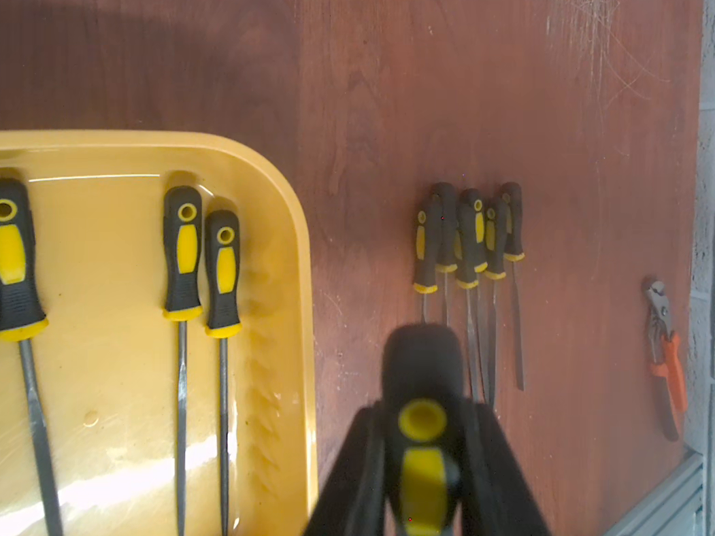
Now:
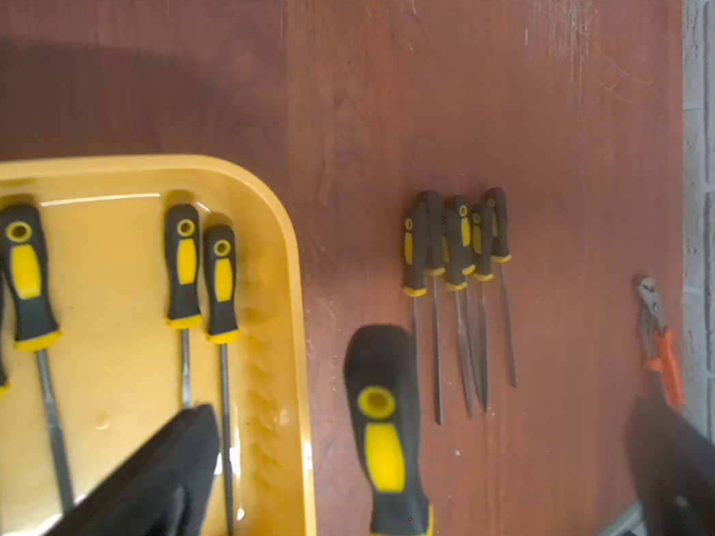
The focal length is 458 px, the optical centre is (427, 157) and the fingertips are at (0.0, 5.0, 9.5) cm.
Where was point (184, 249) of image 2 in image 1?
[185, 236]
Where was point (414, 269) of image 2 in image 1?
[425, 265]
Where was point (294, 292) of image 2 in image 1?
[304, 286]
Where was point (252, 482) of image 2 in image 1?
[249, 485]
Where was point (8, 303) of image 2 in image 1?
out of view
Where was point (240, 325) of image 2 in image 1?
[242, 319]
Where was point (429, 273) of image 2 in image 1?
[441, 269]
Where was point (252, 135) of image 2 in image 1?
[261, 115]
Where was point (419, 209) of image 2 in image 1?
[433, 201]
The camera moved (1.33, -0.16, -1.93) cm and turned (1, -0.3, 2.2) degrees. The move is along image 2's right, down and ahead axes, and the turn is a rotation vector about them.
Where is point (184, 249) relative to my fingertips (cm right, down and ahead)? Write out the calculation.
Match in image 1: (185, 236)
Lens distortion: small
Corrected for the turn = (185, 236) rotated by (-1, 0.3, -2.2) degrees = (191, 253)
Shift in x = 191 - 184 = 7 px, too small to triangulate
Depth ~ 24.1 cm
Right of the camera ~ -12.8 cm
Down from the camera ~ 4.5 cm
From the fingertips = (right, down, depth) - fingertips = (-12.8, 4.5, 24.1) - (0.0, 5.0, 9.5) = (-12.8, -0.5, 14.6) cm
Between the fingers? no
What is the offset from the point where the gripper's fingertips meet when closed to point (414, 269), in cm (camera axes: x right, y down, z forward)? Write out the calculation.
Match in image 1: (425, 265)
Lens distortion: small
Corrected for the turn = (425, 265) rotated by (-1, 0.3, -2.2) degrees = (432, 273)
Shift in x = 432 - 414 = 18 px
Pixels from centre = 432 - 427 = 5 px
Depth = (focal length * move right - pixels from centre * move ahead) / shift = (458 * 1.33 - 5 * (-1.93)) / 18 = (609.14 - (-9.65)) / 18 = 618.79 / 18 = 34.4 cm
Right of the camera ~ -1.0 cm
Down from the camera ~ 7.9 cm
From the fingertips = (right, down, depth) - fingertips = (-1.0, 7.9, 34.4) - (0.0, 5.0, 9.5) = (-1.0, 2.9, 24.9) cm
Between the fingers? no
